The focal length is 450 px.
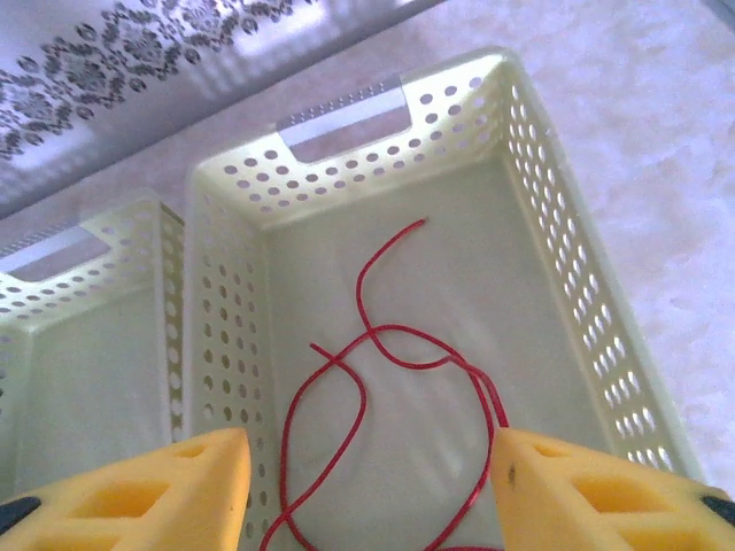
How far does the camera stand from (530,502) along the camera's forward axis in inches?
2.88

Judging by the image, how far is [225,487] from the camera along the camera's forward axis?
0.079m

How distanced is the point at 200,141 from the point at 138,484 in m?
0.405

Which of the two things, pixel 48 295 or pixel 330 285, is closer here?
pixel 330 285

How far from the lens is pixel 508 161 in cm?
30.4

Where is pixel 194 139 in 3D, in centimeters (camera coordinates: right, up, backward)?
(-16.3, 13.3, -42.5)

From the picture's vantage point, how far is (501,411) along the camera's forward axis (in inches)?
9.91

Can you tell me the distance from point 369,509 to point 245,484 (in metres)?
0.188

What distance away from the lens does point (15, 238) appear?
1.474ft

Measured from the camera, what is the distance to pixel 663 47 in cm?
31.3

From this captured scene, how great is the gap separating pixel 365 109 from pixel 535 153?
0.331 ft

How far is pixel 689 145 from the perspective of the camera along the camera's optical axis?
0.281 metres

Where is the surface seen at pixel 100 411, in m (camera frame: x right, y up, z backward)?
(-0.200, -0.098, -0.335)

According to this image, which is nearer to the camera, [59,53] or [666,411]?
[666,411]

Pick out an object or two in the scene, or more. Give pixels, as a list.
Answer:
- separate loose red wire (361,293)

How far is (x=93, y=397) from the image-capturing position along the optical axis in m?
0.342

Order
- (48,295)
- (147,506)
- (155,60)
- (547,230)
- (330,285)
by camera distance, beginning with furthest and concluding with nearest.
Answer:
(155,60) → (48,295) → (330,285) → (547,230) → (147,506)

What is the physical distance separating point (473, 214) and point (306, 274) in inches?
4.89
